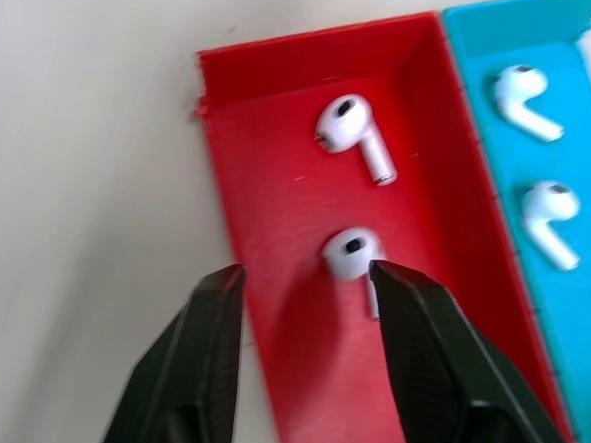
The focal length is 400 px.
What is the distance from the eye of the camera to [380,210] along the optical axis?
153 mm

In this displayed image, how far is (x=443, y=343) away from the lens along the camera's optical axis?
2.49 inches

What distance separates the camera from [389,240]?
151 mm

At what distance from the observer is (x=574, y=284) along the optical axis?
0.521ft

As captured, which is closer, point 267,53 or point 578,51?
point 267,53

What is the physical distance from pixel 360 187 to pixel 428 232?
3.2 centimetres

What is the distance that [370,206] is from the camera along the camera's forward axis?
15.3 cm

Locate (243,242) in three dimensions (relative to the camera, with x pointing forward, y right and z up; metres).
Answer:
(0.140, -0.019, -0.007)

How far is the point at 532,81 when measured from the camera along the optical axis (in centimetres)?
15.8

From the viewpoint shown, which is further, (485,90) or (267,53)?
(485,90)

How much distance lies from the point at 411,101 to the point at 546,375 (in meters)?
0.105

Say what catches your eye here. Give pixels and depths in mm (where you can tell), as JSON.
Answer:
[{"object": "teal tray", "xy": [490, 47]}, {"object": "earbuds", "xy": [351, 255], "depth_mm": 136}, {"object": "red tray", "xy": [270, 186]}]

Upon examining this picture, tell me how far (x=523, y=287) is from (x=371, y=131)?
0.075 metres

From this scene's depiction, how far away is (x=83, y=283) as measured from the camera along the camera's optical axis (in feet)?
0.447

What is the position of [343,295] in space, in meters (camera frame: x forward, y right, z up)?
(0.144, 0.017, -0.027)

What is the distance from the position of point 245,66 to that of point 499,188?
9.2 centimetres

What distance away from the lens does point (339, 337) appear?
0.139m
